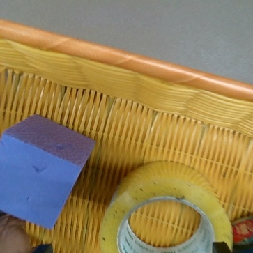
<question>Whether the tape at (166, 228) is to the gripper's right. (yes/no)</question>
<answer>yes</answer>
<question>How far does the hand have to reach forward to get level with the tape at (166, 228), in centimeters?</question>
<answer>Close to 11 cm.</answer>
